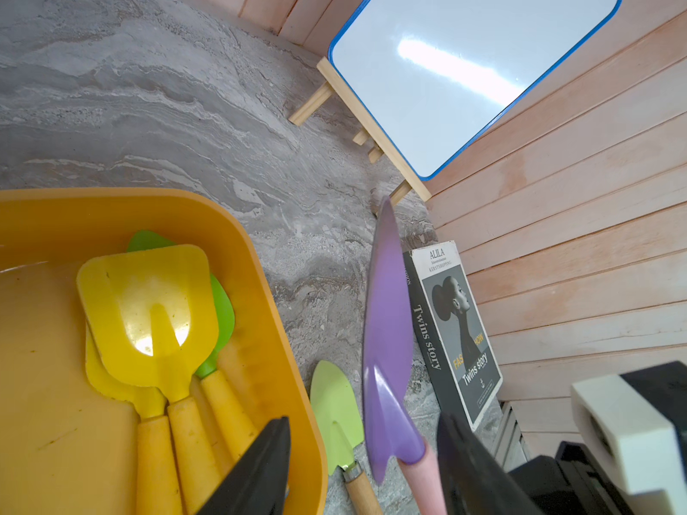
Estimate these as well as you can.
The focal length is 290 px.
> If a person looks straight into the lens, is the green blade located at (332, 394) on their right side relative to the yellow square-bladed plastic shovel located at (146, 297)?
no
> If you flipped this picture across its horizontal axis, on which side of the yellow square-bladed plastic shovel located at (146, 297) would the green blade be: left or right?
right
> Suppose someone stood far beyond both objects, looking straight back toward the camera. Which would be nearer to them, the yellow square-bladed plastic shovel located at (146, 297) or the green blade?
the green blade
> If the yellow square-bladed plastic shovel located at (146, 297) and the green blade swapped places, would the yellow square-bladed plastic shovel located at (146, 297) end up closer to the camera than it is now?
no
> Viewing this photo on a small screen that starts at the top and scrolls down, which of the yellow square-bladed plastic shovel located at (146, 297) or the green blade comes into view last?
the green blade
